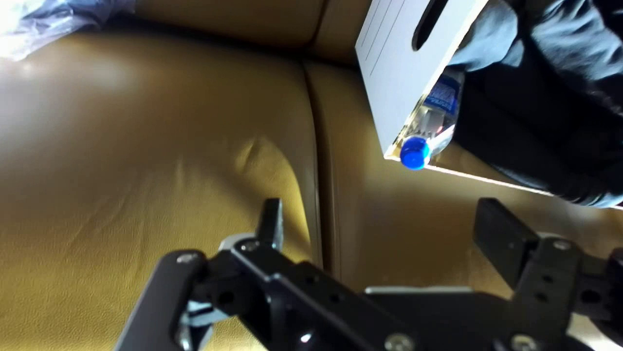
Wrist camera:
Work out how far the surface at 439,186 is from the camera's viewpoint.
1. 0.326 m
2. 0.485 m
2
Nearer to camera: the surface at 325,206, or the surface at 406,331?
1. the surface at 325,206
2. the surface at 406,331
2
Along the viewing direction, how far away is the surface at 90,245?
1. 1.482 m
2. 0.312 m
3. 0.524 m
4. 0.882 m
2
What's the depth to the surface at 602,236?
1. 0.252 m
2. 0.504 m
2
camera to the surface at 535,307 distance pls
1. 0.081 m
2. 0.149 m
1
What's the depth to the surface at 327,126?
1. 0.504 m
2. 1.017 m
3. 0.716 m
1
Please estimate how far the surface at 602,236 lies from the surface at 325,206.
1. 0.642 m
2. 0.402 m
2
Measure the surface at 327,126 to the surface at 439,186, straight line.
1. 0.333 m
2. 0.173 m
2
